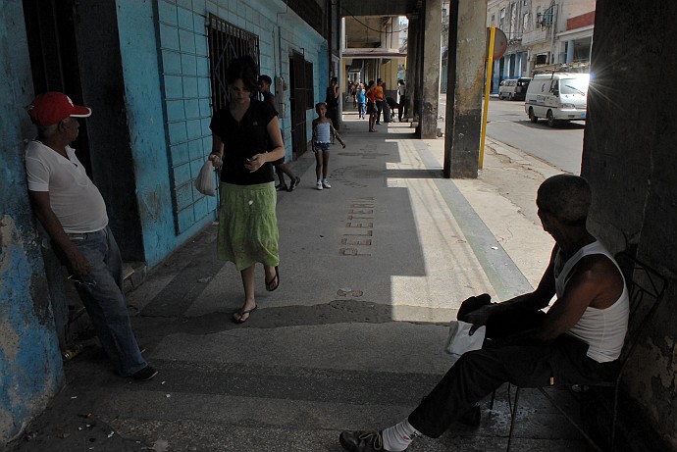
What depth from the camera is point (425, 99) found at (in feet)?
53.8

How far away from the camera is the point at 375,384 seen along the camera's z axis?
10.1 ft

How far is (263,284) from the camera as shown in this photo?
15.2 ft

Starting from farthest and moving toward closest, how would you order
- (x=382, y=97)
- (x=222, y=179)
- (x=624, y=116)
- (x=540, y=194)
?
(x=382, y=97) → (x=222, y=179) → (x=624, y=116) → (x=540, y=194)

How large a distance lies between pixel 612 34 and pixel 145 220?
3874 millimetres

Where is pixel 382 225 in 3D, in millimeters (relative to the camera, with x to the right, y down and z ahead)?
(554, -12, 6605)

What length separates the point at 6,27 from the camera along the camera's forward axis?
99.0 inches

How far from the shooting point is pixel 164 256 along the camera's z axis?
17.0 ft

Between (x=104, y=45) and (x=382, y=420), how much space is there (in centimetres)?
355

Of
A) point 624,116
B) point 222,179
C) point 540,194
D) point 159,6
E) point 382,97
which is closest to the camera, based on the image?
point 540,194

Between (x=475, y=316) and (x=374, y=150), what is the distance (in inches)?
466

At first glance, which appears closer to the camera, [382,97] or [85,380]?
[85,380]

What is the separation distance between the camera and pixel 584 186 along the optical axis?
2205 millimetres

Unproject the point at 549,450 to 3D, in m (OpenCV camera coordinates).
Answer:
(1.03, 1.09, 2.53)

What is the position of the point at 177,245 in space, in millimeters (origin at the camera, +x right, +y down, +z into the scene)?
(-1707, 208, 5504)

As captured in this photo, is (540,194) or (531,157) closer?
(540,194)

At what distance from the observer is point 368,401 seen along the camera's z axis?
2914mm

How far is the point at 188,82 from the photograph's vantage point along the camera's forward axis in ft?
18.8

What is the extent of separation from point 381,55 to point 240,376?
86.6 feet

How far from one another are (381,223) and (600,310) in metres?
4.58

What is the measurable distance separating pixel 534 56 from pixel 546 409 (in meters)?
47.9

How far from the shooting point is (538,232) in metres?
6.21

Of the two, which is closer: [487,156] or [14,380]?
[14,380]
